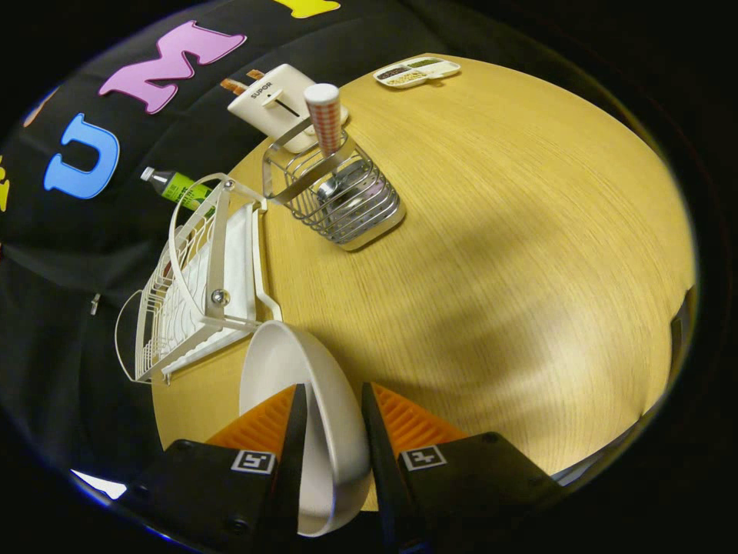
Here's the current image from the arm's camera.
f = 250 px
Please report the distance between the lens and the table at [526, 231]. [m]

0.156m

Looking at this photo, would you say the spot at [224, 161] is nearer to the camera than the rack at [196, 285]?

Nope

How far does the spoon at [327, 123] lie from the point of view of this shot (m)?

0.094m

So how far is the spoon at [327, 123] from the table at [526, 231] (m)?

0.152m

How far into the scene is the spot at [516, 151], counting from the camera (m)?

0.177m

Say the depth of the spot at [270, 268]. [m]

0.285m

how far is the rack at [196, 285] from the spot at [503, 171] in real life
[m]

0.473m

